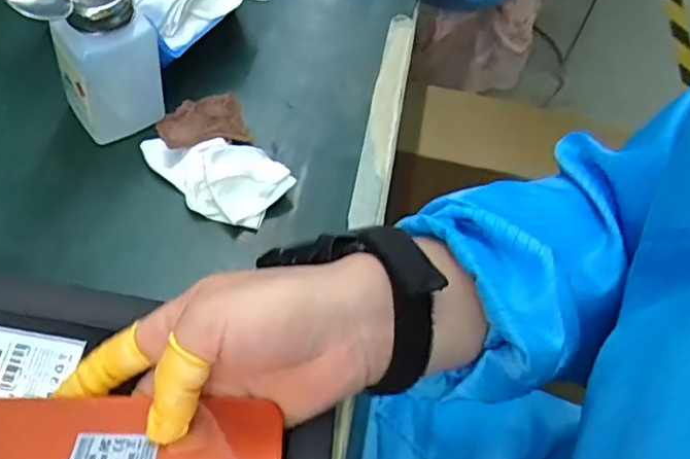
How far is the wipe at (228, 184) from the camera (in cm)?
40.5
